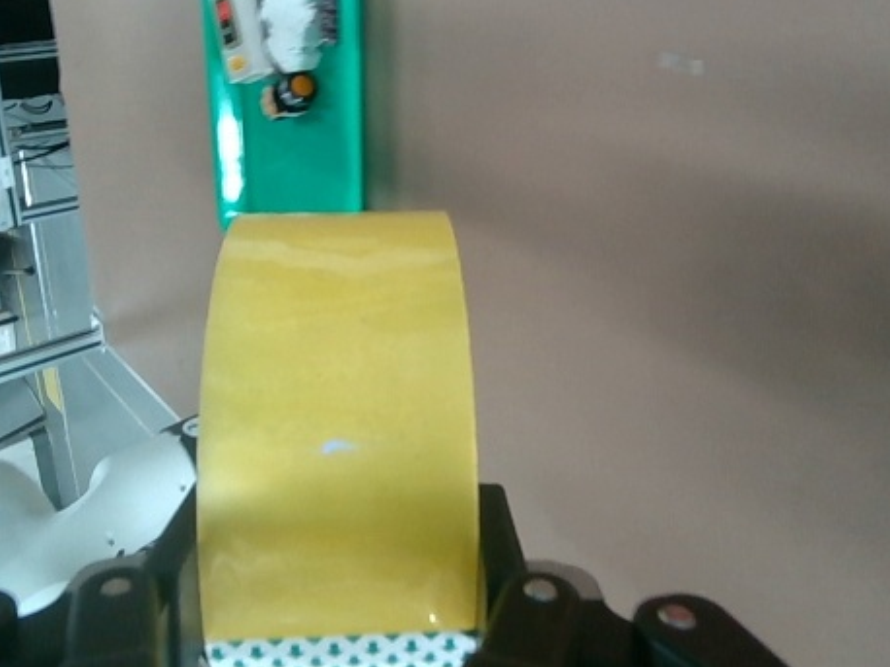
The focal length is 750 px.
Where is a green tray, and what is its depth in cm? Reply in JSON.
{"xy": [302, 164], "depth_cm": 80.1}
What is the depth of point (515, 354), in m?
0.65
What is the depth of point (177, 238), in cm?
112.1
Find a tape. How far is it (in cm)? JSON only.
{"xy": [341, 537], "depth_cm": 12.7}
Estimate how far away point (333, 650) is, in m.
0.13
